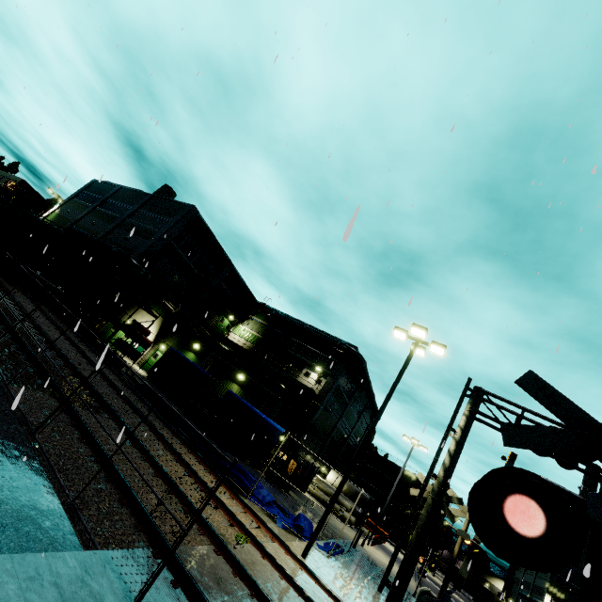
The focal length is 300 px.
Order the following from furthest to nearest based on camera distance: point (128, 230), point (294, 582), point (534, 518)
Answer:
point (128, 230), point (294, 582), point (534, 518)

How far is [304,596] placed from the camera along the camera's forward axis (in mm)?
7648

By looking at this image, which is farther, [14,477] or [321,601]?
[321,601]

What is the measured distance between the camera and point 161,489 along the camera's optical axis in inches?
304

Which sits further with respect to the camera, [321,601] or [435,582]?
[435,582]

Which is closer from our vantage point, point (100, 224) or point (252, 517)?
point (252, 517)

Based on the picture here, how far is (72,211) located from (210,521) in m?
44.4

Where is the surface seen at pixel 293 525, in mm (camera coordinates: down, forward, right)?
(10586, 14203, -333)

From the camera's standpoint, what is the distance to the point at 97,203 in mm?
37531

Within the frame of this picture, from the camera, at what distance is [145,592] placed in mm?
4012

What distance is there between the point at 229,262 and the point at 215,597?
1305 inches

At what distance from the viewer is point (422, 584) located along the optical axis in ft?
102

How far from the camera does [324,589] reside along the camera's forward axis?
9.17 m

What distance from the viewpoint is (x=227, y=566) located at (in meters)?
6.50

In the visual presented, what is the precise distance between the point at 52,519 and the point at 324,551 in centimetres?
1297

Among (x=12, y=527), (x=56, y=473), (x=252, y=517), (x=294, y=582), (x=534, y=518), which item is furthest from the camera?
(x=252, y=517)

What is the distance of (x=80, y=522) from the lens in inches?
191

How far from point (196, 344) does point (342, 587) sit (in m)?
23.1

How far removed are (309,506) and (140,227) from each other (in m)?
30.6

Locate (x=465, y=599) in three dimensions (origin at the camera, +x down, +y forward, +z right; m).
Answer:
(54.97, 55.41, 30.21)

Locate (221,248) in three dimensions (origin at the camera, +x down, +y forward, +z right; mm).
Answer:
(-6022, 34719, -9168)

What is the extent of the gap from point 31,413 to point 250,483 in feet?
35.2

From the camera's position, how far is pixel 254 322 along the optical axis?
40406 millimetres
